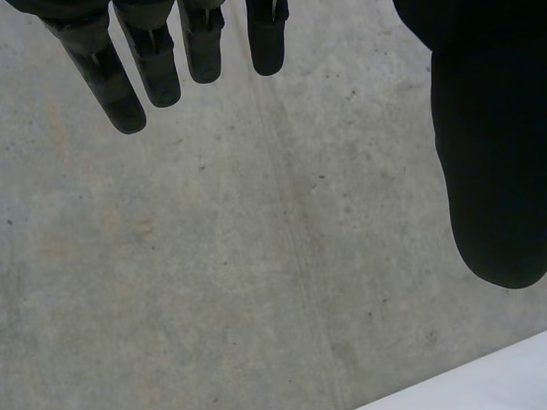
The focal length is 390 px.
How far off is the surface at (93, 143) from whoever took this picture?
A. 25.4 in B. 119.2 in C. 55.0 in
A
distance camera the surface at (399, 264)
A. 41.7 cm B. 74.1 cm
B
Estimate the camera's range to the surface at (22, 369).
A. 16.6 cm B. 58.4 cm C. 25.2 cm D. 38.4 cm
B
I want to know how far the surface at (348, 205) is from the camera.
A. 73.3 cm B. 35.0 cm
A
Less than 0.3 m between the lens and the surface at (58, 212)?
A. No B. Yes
A
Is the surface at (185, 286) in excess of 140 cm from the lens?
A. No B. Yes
A
